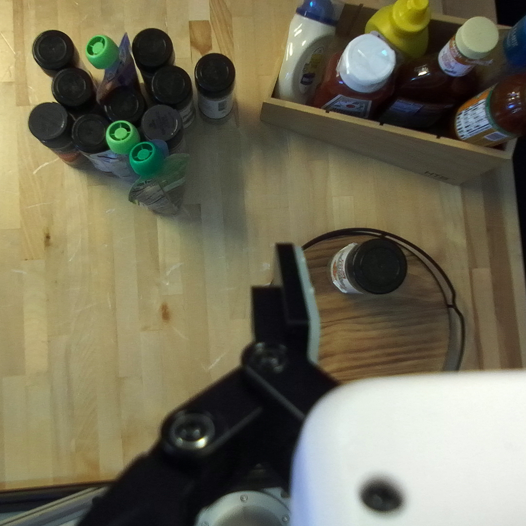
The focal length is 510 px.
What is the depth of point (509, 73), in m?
0.523
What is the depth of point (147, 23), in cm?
66.6
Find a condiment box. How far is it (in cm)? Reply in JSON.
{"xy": [428, 154], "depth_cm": 59.0}
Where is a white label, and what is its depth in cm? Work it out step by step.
Position in the image: (353, 106)
Opposite edges: (328, 102), (369, 109)
Span in pixels = √((369 - 328)² + (109 - 102)²) = 42 px
True span ≈ 4.8 cm
Depth = focal length × true span / span in pixels = 510 × 4.8 / 42 = 58.3 cm
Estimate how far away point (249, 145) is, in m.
0.658
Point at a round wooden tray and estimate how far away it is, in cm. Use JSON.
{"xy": [385, 329], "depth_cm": 62.0}
